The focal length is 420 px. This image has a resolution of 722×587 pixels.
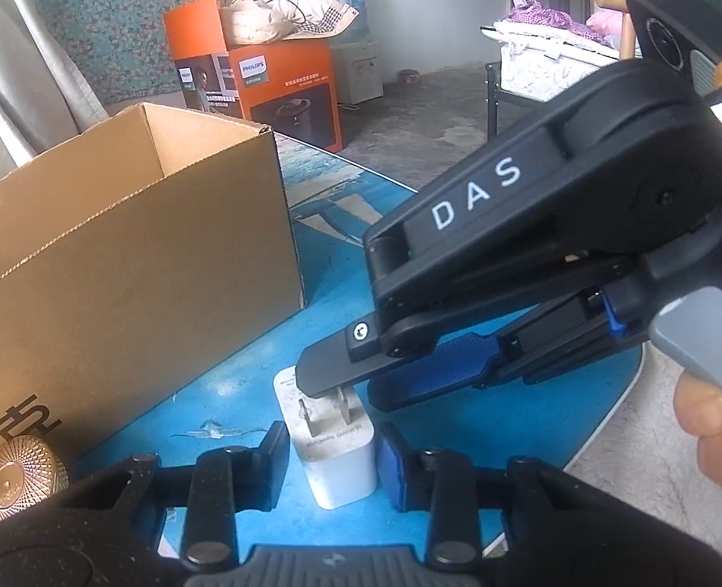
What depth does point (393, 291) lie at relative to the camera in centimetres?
10.0

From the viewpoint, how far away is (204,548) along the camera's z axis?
0.055 metres

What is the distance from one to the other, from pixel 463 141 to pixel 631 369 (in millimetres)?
1631

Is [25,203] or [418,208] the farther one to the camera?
[25,203]

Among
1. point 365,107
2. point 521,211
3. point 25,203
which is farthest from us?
point 365,107

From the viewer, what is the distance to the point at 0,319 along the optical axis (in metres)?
0.120

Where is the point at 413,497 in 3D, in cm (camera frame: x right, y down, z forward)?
(1.4, 5.0, 9.3)

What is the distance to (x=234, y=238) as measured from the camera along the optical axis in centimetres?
19.1

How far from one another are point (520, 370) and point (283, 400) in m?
0.088

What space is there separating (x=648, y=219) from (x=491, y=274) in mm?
42

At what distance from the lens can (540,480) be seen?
0.264ft

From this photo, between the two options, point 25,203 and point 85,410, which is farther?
point 25,203

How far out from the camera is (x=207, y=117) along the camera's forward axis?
8.67 inches

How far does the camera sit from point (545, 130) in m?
0.077

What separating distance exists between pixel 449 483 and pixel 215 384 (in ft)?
0.541

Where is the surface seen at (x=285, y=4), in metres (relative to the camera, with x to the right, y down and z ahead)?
(-0.253, -1.084, 1.257)

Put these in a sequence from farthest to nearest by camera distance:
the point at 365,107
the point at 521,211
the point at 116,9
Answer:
the point at 365,107 → the point at 116,9 → the point at 521,211

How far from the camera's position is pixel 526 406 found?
7.40 inches

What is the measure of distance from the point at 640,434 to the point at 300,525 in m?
0.171

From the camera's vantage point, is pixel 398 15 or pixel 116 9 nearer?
pixel 116 9

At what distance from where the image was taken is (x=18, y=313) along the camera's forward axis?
0.411 ft

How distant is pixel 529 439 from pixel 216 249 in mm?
171

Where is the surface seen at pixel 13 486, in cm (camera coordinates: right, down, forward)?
(-14.9, 8.0, 11.7)
